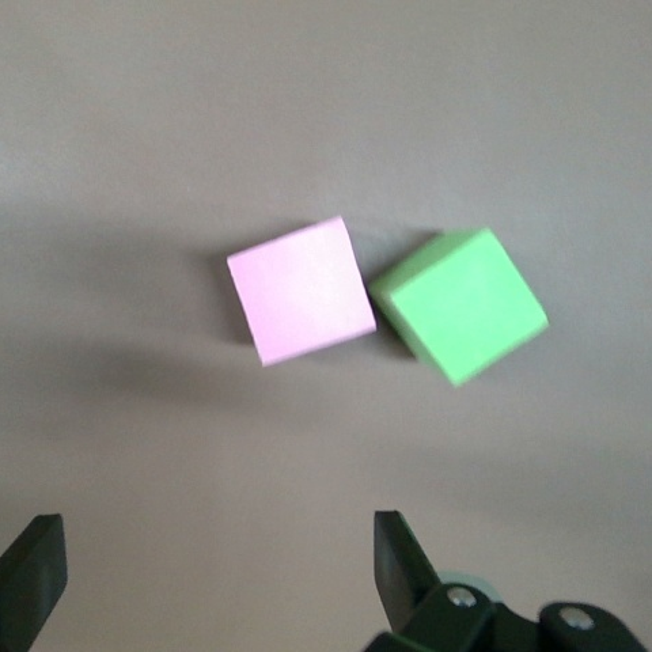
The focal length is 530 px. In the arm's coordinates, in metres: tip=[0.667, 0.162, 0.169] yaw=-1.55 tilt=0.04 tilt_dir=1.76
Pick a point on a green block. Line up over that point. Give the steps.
Green block: pixel (457, 299)
Where the gripper would land: (247, 387)
Error right in the picture ≈ 0.111 m
Error up in the picture ≈ 0.060 m
Picture right, in the arm's axes = (cos(yaw), sin(yaw)) = (cos(-1.55), sin(-1.55)) = (0.021, -1.000)
Picture up, in the arm's axes = (-sin(yaw), cos(yaw)) = (1.000, 0.021)
Move = error right × picture right + error up × picture up = 0.111 × (0.021, -1.000) + 0.060 × (1.000, 0.021) = (0.062, -0.110) m
New position = tip + move = (0.667, 0.162) + (0.062, -0.110) = (0.729, 0.052) m
Distance to move = √(0.062² + (-0.110)²) = 0.126 m
Already lined up (within 0.02 m)? 0.126 ≥ 0.02, so no
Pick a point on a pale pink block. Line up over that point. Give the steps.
Pale pink block: pixel (299, 285)
Where the gripper would land: (247, 387)
Error right in the picture ≈ 0.030 m
Error up in the picture ≈ 0.067 m
Picture right, in the arm's axes = (cos(yaw), sin(yaw)) = (cos(-1.55), sin(-1.55)) = (0.021, -1.000)
Picture up, in the arm's axes = (-sin(yaw), cos(yaw)) = (1.000, 0.021)
Move = error right × picture right + error up × picture up = 0.030 × (0.021, -1.000) + 0.067 × (1.000, 0.021) = (0.068, -0.029) m
New position = tip + move = (0.667, 0.162) + (0.068, -0.029) = (0.735, 0.133) m
Distance to move = √(0.068² + (-0.029)²) = 0.074 m
Already lined up (within 0.02 m)? 0.074 ≥ 0.02, so no
